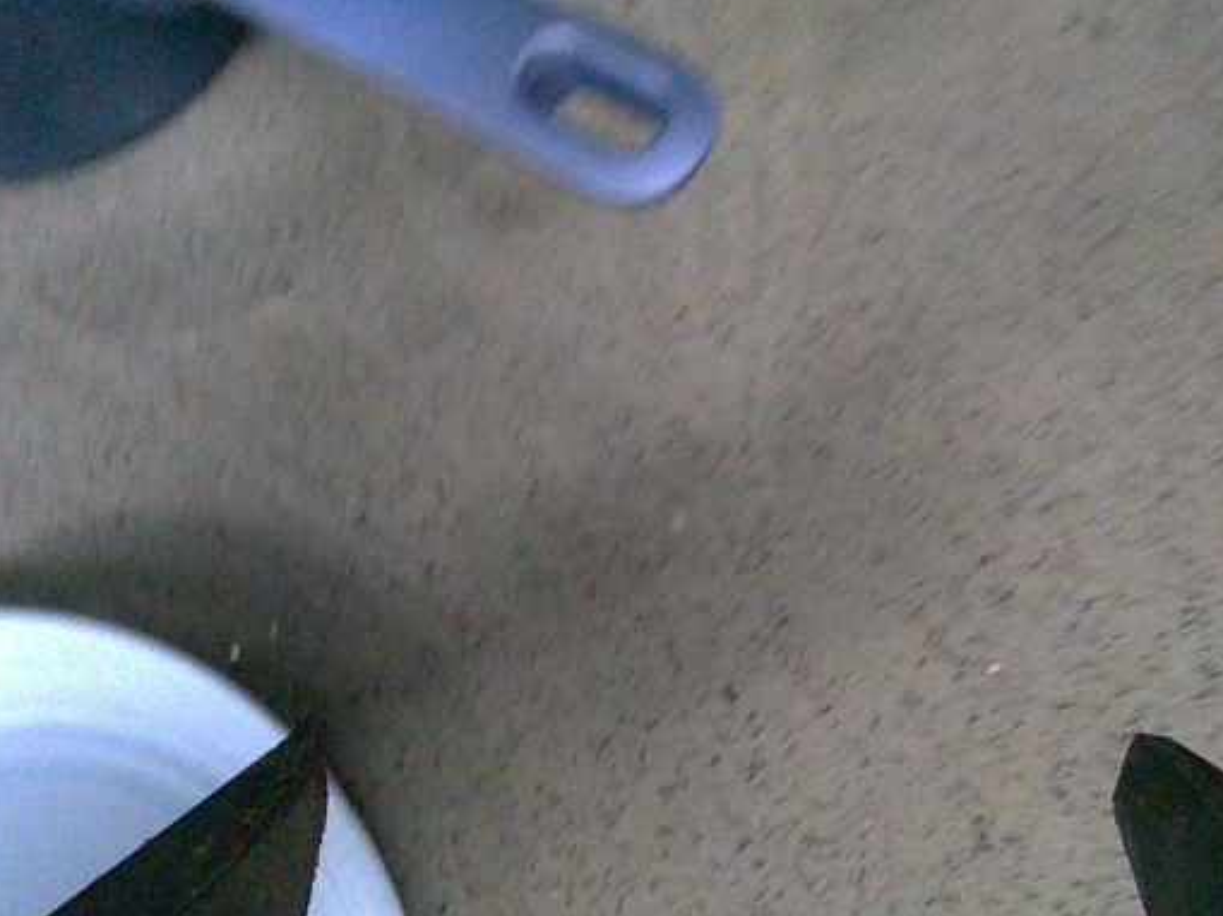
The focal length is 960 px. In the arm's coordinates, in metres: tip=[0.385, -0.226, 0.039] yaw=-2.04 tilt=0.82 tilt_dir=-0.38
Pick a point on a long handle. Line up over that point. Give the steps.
Long handle: pixel (486, 54)
Spot straight below the gripper: (714, 802)
Gap right in the image ≈ -0.040 m
Gap up in the image ≈ 0.130 m
Image right, in the arm's axes = (cos(yaw), sin(yaw)) = (cos(-2.04), sin(-2.04)) = (-0.452, -0.892)
Image up, in the arm's axes = (-sin(yaw), cos(yaw)) = (0.892, -0.452)
Move = gap right · image right + gap up · image up = -0.040 · (-0.452, -0.892) + 0.130 · (0.892, -0.452) = (0.134, -0.023) m
New position = tip + move = (0.385, -0.226) + (0.134, -0.023) = (0.519, -0.249) m
Distance to move = √(0.134² + (-0.023)²) = 0.136 m
Lined up before moving (within 0.02 m)? 0.136 ≥ 0.02, so no
